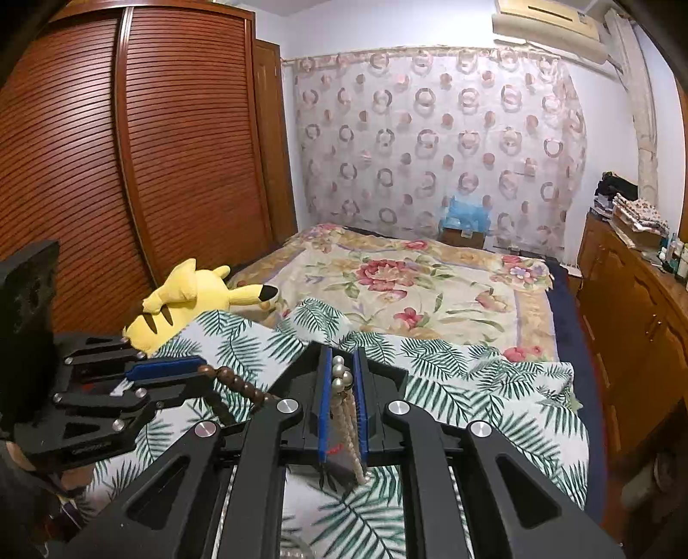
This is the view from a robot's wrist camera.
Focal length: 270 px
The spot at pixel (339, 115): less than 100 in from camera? Yes
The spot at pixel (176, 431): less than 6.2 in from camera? No
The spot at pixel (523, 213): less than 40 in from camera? No
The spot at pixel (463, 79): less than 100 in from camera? Yes
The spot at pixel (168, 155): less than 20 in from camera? No
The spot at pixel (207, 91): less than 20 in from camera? No
